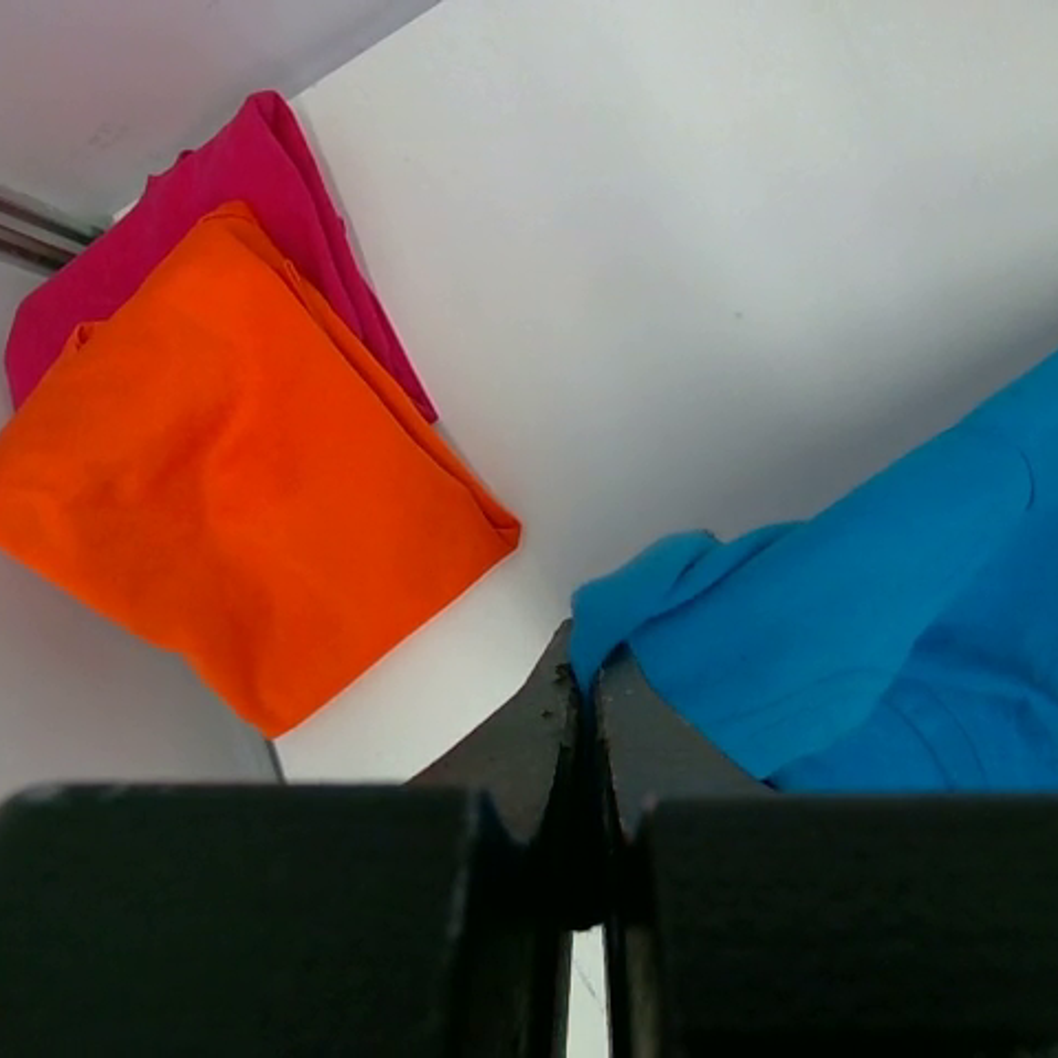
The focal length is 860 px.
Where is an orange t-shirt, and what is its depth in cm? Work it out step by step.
Position in the image: (236, 461)
Opposite edges: (98, 606), (377, 367)
Apparent span = sqrt((377 - 98)^2 + (606 - 367)^2) = 367 px
Actual span ≈ 16.5 cm
Depth = focal length * actual span / apparent span = 860 * 16.5 / 367 = 38.7 cm
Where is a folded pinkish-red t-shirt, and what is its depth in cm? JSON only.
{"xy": [214, 188], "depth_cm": 43.7}
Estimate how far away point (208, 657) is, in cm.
41.2
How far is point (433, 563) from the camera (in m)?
0.414
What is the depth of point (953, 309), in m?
0.365
